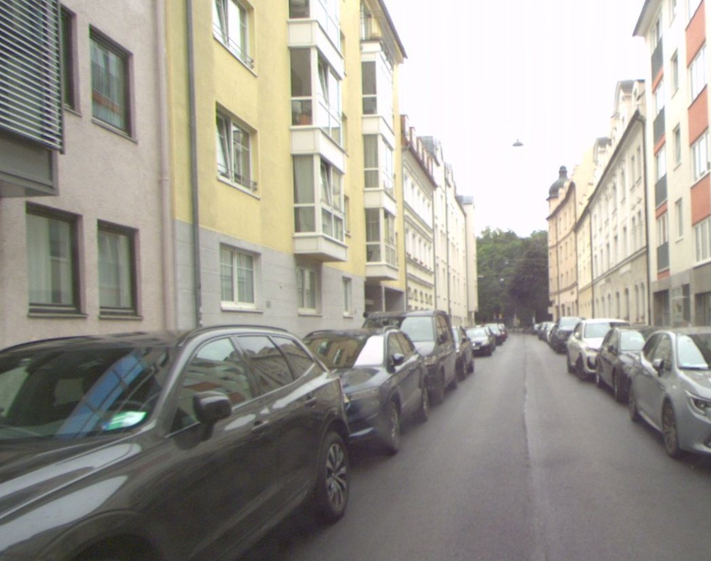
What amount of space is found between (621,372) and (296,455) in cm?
799

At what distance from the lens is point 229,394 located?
419cm

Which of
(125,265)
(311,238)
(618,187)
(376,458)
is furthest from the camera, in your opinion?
(618,187)

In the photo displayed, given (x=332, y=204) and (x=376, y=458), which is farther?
(x=332, y=204)

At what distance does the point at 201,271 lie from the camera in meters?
12.1

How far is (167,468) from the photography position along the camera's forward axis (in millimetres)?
3272

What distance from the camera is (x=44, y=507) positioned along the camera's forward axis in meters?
2.82

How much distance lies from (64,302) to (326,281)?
27.5ft

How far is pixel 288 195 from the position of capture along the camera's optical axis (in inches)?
642

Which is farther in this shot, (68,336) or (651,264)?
(651,264)

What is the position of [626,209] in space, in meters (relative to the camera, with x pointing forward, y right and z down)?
(32.12, 15.01, -4.06)

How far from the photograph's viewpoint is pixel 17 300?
828 cm

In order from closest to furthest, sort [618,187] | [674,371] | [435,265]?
[674,371] → [618,187] → [435,265]

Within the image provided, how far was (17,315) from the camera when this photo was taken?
8290 mm

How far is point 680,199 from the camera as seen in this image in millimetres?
20652

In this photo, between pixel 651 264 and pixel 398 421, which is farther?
pixel 651 264

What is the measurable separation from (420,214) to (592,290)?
21.1 meters

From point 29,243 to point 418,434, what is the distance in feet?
18.8

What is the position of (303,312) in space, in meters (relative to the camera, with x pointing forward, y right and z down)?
(17.21, -1.19, 0.87)

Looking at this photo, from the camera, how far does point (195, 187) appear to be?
40.0 feet

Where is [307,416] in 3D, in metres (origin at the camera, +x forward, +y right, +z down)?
(4.96, -0.32, 1.06)

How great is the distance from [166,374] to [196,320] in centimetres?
802

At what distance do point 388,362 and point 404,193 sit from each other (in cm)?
2292
